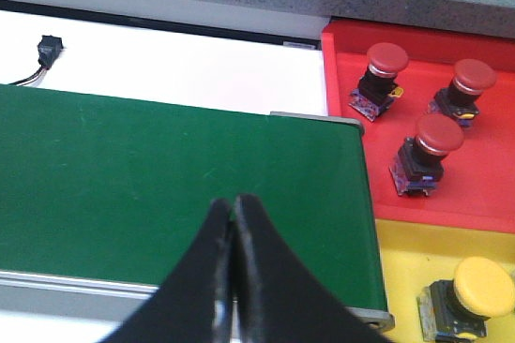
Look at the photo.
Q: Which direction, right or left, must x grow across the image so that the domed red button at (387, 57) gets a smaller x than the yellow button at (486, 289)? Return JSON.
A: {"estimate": "right"}
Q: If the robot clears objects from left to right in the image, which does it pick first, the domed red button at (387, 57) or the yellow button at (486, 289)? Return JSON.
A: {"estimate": "the domed red button"}
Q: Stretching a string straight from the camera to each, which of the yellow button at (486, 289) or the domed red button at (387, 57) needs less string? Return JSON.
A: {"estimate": "the yellow button"}
